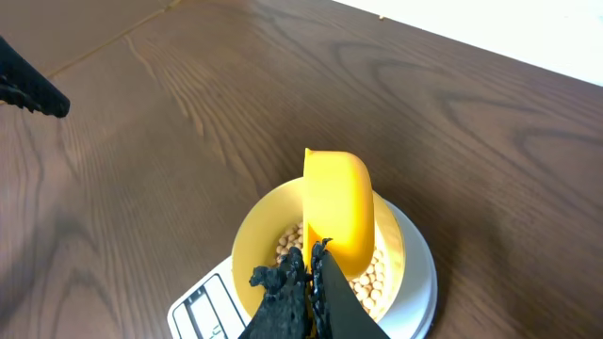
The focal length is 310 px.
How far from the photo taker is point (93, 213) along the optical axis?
0.40 meters

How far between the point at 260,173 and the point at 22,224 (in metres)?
0.35

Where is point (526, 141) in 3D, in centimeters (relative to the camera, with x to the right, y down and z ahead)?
(22.8, -2.6, 30.3)

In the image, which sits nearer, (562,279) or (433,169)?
(562,279)

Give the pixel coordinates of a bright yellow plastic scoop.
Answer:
[340,203]

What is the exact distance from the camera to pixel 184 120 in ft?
1.54

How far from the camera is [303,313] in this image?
64mm

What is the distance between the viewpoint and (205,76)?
0.53 m

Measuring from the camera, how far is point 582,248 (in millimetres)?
238

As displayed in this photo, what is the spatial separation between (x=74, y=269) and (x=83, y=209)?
9.0cm

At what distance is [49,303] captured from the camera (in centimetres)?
33.4

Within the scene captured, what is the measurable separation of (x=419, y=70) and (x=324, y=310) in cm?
40.5

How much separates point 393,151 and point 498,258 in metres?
0.14

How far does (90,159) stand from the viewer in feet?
1.55

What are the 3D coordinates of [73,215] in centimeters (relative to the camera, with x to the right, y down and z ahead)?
(-30.2, 6.4, 40.8)

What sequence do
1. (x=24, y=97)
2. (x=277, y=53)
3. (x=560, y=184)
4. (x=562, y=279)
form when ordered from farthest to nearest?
(x=277, y=53), (x=560, y=184), (x=562, y=279), (x=24, y=97)

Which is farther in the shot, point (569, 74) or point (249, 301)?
point (569, 74)

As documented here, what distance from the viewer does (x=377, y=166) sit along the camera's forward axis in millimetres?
331
